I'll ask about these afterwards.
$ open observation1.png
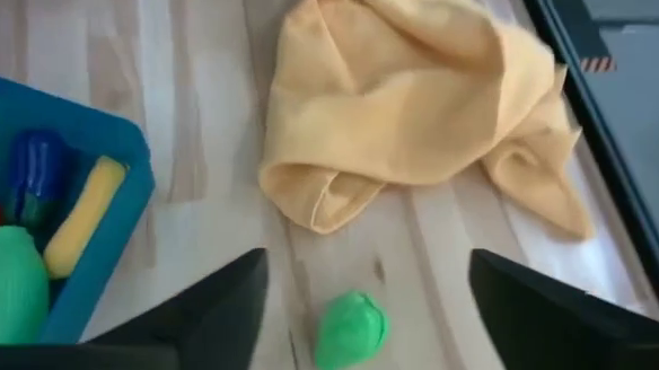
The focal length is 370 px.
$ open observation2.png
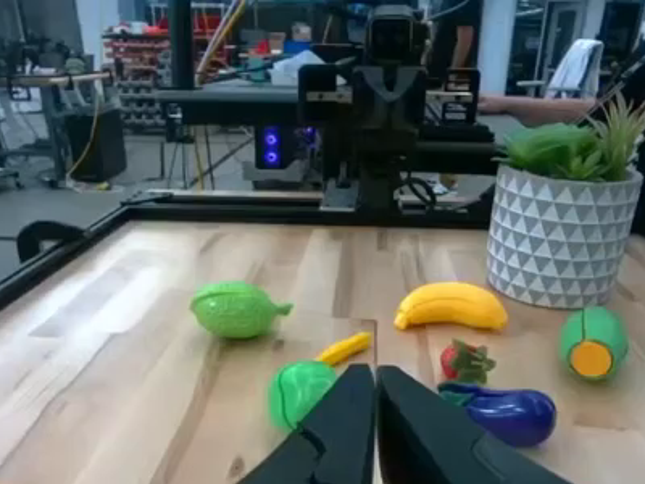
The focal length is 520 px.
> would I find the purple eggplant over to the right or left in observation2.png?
right
